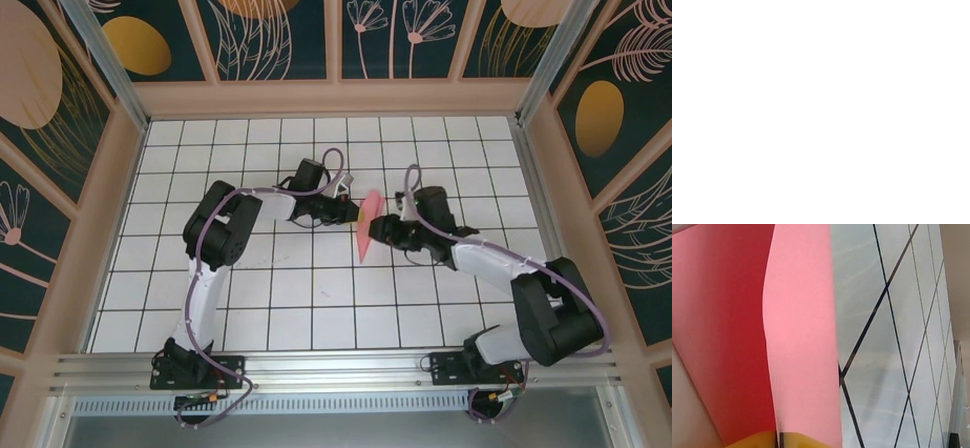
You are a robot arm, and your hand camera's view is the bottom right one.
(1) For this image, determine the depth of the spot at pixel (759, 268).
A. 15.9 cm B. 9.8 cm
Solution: B
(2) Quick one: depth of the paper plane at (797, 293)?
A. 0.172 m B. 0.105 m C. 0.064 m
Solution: B
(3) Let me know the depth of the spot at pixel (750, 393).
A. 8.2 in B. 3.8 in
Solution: B
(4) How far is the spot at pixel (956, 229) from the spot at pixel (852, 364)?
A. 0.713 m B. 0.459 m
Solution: B
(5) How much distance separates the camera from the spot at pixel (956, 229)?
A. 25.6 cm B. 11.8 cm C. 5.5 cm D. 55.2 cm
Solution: D
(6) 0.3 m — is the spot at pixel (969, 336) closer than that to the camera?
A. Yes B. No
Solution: B
